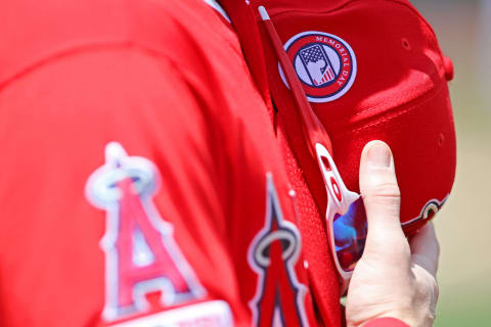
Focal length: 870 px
From where the picture was taken, the circular patch on cap near (321, 64) is about 491 mm away.
distance from the blue sunglasses lens near (350, 234) to the sunglasses near (335, 186) is roughly 40 mm
The physical length of the sunglasses near (335, 186) comes to roughly 162 mm.
From the image, the width of the circular patch on cap near (321, 64) is estimated at 41 mm.
